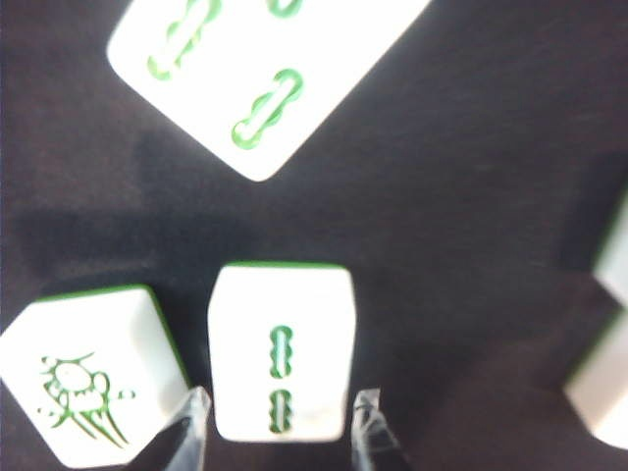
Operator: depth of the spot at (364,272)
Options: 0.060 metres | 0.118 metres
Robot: 0.118 metres
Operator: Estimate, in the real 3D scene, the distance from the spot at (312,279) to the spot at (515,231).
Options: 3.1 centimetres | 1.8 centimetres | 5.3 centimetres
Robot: 5.3 centimetres
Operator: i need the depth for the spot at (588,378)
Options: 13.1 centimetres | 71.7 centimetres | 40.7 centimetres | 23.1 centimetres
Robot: 13.1 centimetres
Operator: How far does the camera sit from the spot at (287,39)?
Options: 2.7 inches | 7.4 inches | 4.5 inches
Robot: 2.7 inches
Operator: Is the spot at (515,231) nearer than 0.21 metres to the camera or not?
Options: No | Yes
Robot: Yes
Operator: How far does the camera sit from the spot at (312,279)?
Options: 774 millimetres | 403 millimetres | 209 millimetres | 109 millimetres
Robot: 109 millimetres
